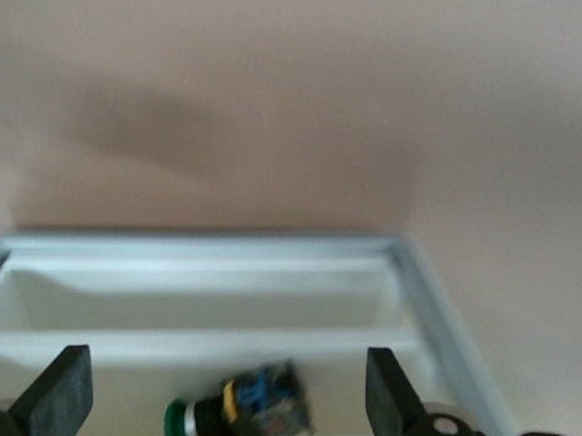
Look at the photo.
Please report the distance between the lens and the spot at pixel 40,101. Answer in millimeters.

252 mm.

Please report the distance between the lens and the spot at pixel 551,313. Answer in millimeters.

394 mm.

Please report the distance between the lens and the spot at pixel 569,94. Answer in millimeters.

279 mm.

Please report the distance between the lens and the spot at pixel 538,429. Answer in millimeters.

496 mm.

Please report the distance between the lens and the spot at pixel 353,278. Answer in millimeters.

318 mm.

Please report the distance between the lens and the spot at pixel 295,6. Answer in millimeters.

235 mm.

